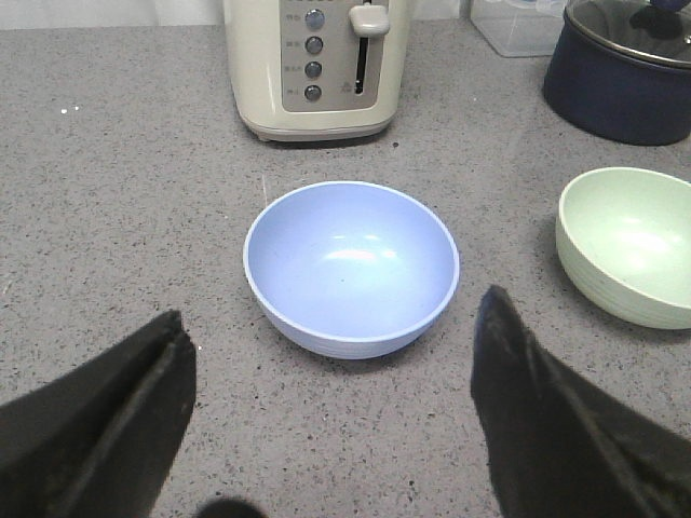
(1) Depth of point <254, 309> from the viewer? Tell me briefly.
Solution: Depth: 365 mm.
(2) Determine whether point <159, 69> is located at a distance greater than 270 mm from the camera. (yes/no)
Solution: yes
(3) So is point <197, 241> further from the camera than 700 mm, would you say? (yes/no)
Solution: no
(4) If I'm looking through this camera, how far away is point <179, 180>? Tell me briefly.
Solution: 451 mm or so.
